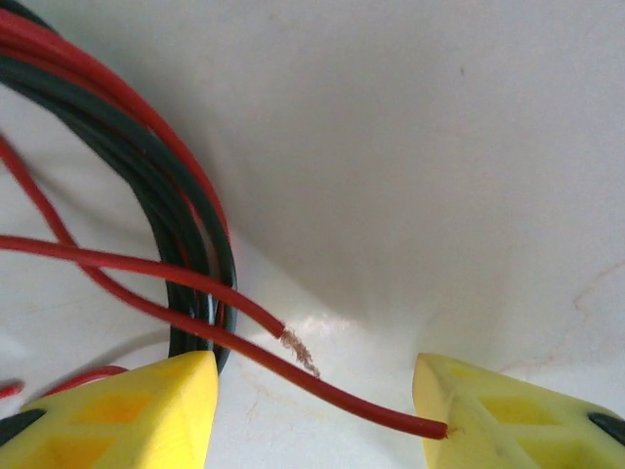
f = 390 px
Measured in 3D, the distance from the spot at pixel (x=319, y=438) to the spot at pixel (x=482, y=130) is 3.7 in.
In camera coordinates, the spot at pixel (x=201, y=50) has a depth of 3.1 in.
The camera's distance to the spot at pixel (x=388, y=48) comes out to 2.9 in.
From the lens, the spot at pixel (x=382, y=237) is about 3.5 in away.
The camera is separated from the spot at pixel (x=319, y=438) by 4.4 in.
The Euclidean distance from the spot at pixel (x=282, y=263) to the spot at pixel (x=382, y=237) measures 1.0 in.
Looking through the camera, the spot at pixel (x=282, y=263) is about 3.7 in away.
